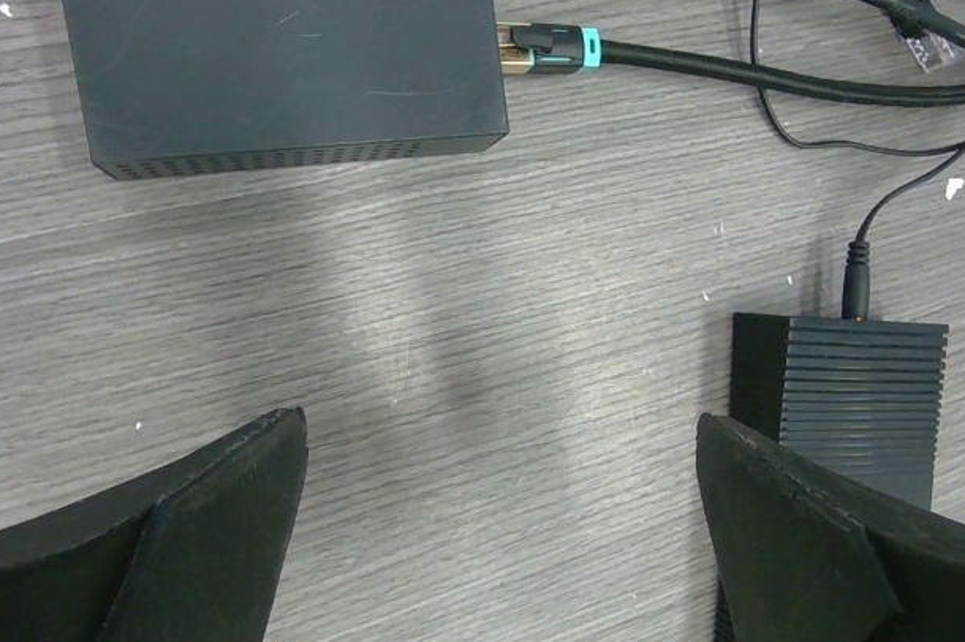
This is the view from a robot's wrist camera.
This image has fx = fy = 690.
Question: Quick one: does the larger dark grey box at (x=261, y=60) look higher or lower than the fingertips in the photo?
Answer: Higher

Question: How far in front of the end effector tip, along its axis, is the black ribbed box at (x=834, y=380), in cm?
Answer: 5 centimeters

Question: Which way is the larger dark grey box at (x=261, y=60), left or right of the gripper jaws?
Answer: Left

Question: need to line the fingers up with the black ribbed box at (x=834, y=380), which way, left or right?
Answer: Right

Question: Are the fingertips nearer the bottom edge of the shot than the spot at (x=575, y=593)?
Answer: No

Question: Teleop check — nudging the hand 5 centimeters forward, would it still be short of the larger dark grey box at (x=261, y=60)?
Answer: Yes

